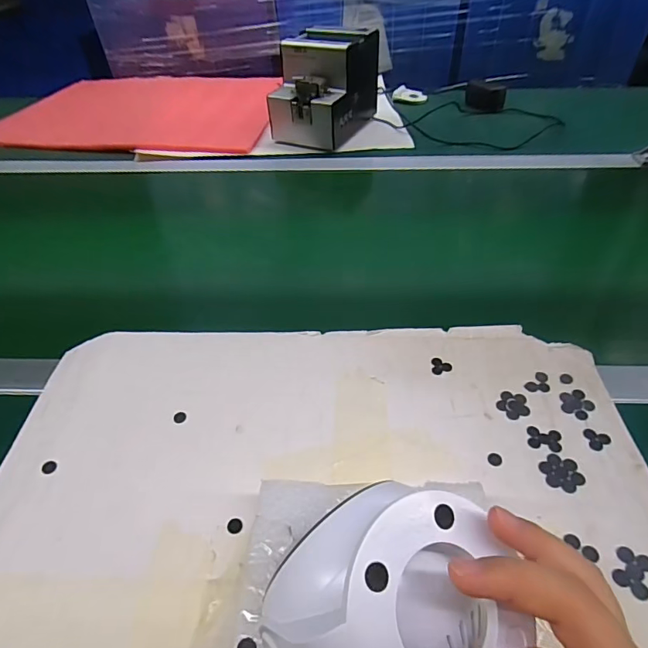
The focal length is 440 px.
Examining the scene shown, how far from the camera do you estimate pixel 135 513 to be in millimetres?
323

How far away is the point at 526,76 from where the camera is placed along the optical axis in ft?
3.439

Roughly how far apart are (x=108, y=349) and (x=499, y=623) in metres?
0.392

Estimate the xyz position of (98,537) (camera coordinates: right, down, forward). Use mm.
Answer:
(-160, 151, 313)

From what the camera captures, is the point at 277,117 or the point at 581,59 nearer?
the point at 277,117

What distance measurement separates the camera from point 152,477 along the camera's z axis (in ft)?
1.120

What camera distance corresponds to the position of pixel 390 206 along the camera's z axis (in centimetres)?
119.9

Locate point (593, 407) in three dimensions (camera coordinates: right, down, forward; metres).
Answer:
(0.224, 0.070, 0.368)

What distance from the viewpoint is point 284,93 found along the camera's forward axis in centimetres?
73.4

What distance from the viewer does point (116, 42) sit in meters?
1.002

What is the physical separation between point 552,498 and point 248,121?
32.36 inches

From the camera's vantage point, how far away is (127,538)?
310 millimetres

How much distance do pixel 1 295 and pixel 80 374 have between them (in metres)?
1.883

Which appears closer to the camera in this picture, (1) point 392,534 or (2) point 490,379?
(1) point 392,534

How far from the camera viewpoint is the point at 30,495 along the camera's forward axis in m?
0.333

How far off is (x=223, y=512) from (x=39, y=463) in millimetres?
158

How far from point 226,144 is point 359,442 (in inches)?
25.32

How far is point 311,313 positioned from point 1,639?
3.576 ft

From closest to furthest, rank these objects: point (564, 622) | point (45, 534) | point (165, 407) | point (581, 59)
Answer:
point (564, 622), point (45, 534), point (165, 407), point (581, 59)

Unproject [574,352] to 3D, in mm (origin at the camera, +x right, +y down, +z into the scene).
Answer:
(231, 26, 407)

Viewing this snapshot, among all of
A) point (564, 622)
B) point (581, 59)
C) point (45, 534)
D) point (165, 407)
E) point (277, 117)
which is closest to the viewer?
point (564, 622)

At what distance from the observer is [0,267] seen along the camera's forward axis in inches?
71.85

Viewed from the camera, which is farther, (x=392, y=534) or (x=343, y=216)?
(x=343, y=216)
